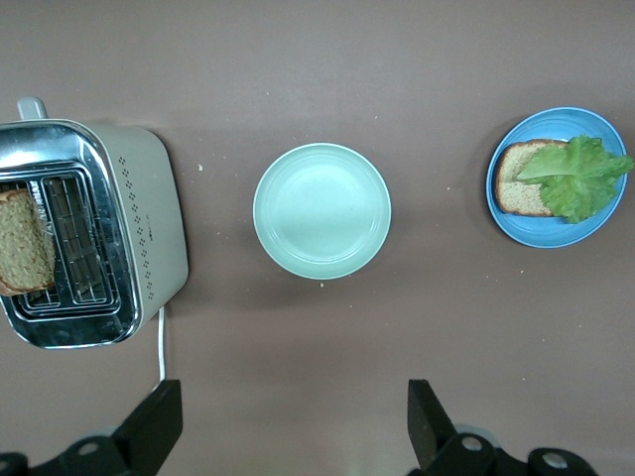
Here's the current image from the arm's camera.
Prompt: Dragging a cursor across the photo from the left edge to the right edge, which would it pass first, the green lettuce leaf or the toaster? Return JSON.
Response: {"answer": "the toaster"}

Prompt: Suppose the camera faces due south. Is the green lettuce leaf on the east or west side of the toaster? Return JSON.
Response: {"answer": "west"}

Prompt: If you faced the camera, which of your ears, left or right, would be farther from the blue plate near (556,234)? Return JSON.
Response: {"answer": "right"}

